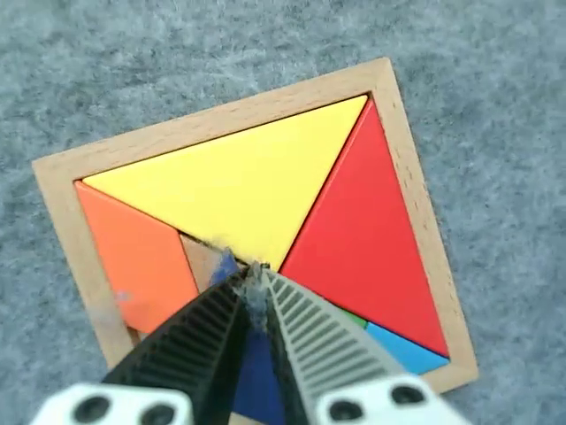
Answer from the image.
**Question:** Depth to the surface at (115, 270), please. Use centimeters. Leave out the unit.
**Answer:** 12.7

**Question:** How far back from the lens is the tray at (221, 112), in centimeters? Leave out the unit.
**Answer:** 12.9

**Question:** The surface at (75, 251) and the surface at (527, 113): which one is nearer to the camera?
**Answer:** surface at (75, 251)

